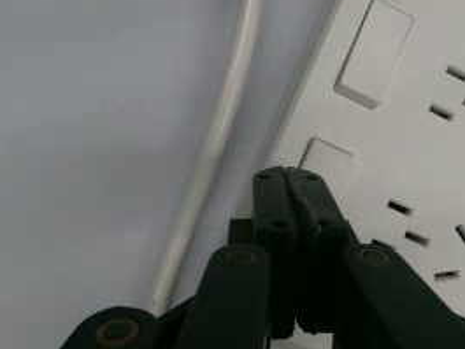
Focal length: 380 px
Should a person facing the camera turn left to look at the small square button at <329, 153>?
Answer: yes
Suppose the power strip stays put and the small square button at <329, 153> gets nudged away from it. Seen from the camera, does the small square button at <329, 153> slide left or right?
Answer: left
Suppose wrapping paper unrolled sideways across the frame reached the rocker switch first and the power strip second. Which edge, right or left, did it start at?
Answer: left
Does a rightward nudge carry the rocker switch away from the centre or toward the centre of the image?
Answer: away from the centre
